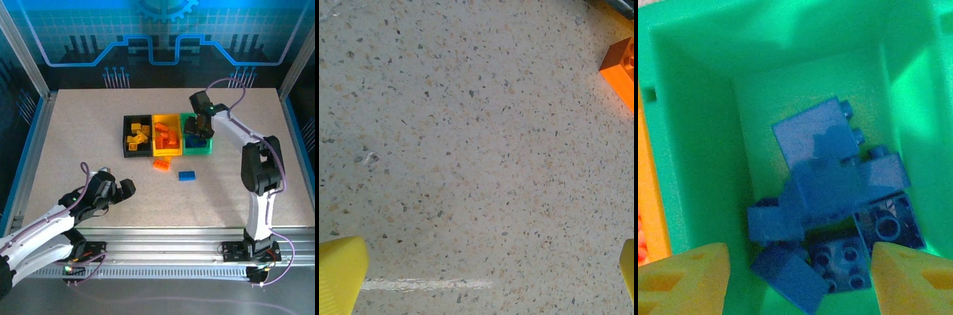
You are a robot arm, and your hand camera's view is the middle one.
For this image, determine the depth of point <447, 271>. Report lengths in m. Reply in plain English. Roughly 0.15 m from the viewpoint.
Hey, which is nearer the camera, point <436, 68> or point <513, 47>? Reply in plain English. Point <436, 68> is closest.
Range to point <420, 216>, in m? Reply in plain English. 0.14 m, roughly.
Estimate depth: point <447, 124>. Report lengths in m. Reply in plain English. The camera is 0.15 m from point <447, 124>.
